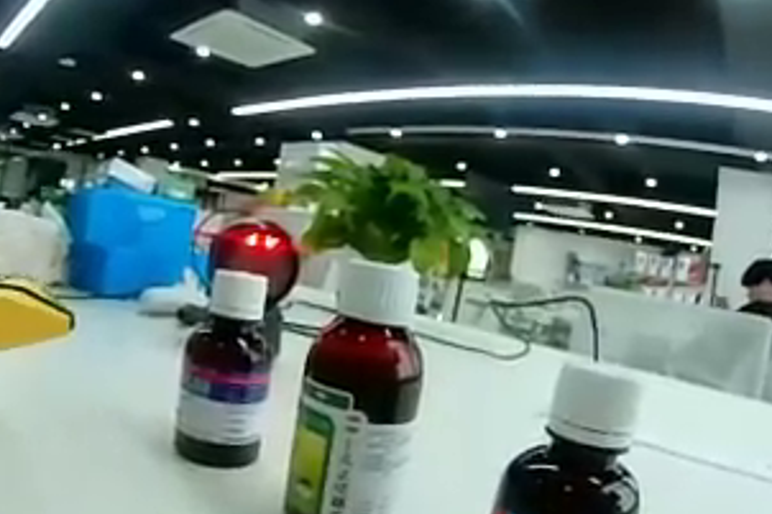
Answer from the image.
If the wrist camera were aimed at the tall bottle at (226, 351), which way should it pan to aim at the plant, right or left? Right.
If the small dark bottle at (568, 497) were knocked straight sideways toward the farther of the photo's left and right edges, which edge would it head for, right or left? Left.
Suppose a light puff of air blows the tall bottle at (226, 351) slightly toward the camera's right. Do the tall bottle at (226, 351) and the plant end up closer together or further apart? Closer together.
